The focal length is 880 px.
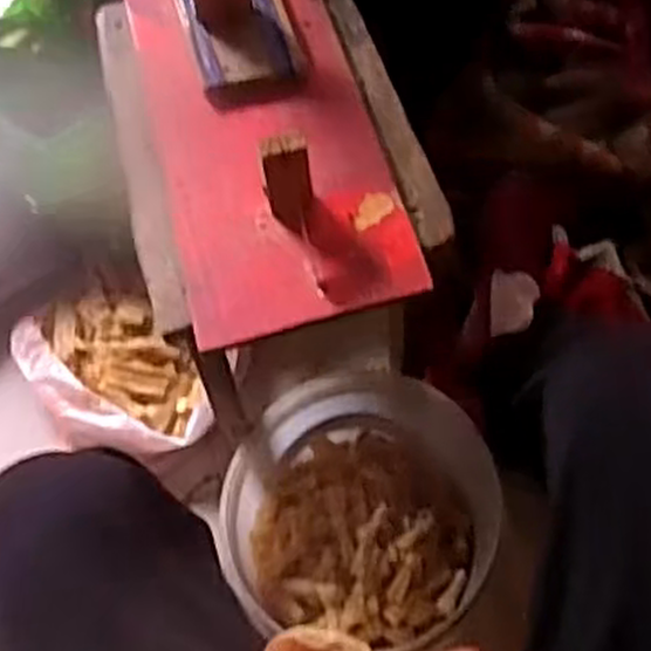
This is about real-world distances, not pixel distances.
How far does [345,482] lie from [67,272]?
1.429ft

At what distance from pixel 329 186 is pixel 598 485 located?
29.6 centimetres

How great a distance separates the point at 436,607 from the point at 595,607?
0.34 meters

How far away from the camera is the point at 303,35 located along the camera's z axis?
75.5 centimetres

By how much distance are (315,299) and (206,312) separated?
7.6 centimetres

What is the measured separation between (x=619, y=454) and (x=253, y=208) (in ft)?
1.02

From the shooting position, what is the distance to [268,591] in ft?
2.85

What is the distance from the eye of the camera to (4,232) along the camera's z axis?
111.1cm

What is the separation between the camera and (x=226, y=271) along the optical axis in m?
0.66

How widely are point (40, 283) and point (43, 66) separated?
0.30 metres

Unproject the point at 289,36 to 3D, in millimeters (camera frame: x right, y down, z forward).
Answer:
(-31, -244, 727)

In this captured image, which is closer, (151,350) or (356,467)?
(356,467)

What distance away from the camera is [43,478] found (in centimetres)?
55.2

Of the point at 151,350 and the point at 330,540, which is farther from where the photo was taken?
the point at 151,350

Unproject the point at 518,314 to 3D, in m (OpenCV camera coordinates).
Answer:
(0.204, -0.013, 0.930)

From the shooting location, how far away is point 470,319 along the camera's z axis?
100.8 cm

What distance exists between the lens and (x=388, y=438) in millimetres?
955

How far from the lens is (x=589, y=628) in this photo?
550mm

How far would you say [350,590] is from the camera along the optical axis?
85.9 cm

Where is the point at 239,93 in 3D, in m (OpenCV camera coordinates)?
(-0.070, -0.190, 0.713)
